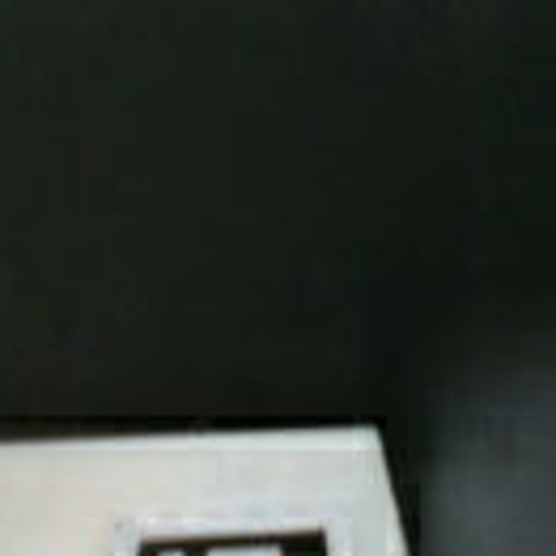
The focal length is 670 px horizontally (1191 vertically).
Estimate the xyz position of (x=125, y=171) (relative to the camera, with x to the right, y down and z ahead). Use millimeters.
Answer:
(-23, -9, 102)

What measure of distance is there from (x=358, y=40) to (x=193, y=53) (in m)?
0.024

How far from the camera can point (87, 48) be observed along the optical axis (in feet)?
0.328

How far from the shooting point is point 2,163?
102mm

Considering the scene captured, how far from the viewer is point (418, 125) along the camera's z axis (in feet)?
0.330

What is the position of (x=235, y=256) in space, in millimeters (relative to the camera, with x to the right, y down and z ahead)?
(-7, -2, 103)

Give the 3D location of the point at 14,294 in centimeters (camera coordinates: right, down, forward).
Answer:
(-4.1, 0.2, 10.5)

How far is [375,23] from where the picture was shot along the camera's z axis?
99 mm

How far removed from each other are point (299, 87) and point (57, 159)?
37mm

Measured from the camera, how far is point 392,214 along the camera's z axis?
0.336 feet

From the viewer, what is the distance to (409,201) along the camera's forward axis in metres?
0.102

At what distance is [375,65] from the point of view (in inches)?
3.92

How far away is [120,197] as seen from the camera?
0.336ft

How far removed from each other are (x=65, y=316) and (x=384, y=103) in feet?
0.171

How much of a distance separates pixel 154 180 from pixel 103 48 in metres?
0.013

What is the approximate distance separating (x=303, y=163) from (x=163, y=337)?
0.088 ft

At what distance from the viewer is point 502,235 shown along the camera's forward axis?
0.337ft
